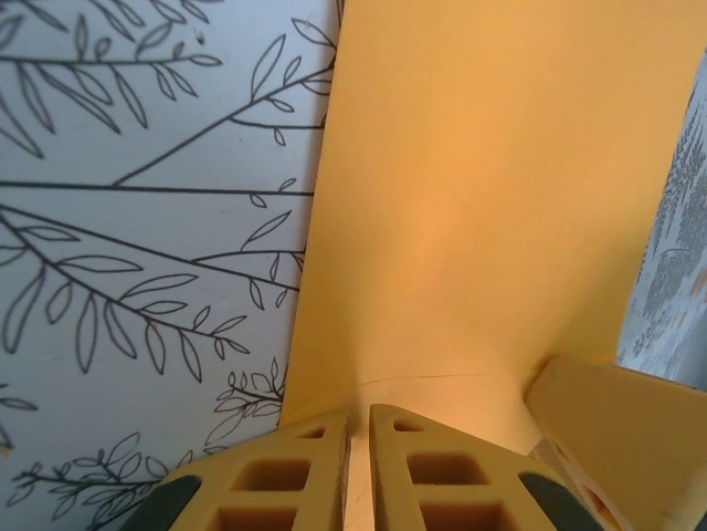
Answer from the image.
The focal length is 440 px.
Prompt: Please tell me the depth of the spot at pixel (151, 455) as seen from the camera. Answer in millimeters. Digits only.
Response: 64

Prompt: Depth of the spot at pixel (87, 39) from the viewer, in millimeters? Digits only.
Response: 43

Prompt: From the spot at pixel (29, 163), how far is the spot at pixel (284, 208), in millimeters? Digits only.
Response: 32

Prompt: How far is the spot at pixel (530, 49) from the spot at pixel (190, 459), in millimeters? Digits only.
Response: 97

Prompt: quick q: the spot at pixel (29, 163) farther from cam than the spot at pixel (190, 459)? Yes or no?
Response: No.

